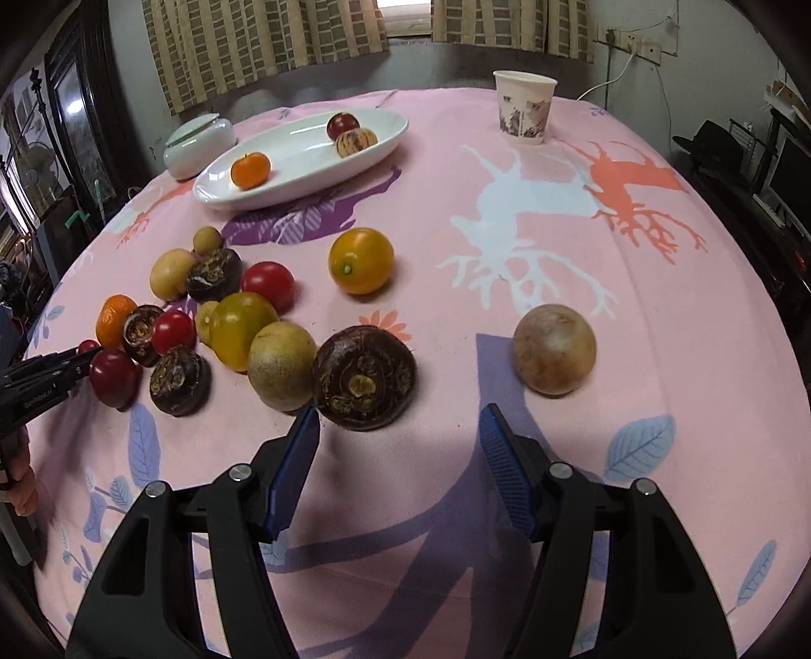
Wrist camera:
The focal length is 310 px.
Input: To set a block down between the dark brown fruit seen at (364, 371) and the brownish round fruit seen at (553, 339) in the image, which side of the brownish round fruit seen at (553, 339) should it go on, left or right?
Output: left
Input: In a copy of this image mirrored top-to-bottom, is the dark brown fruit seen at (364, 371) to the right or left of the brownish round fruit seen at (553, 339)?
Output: left
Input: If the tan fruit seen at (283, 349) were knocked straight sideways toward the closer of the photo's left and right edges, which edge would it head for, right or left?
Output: left
